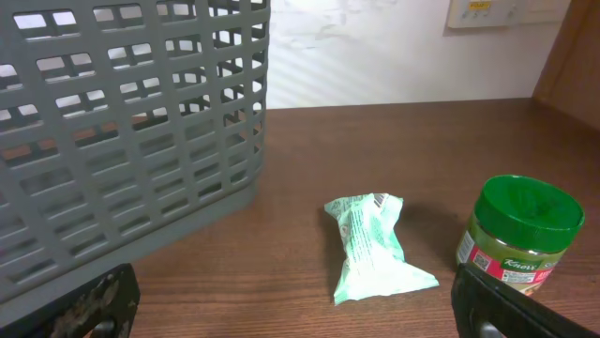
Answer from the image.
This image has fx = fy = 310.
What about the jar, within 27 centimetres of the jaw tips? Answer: Yes
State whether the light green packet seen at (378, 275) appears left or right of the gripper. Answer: Right
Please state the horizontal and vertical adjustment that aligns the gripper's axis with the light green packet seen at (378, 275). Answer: Right 6.5 centimetres and down 10.9 centimetres
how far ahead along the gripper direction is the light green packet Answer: 11.6 centimetres
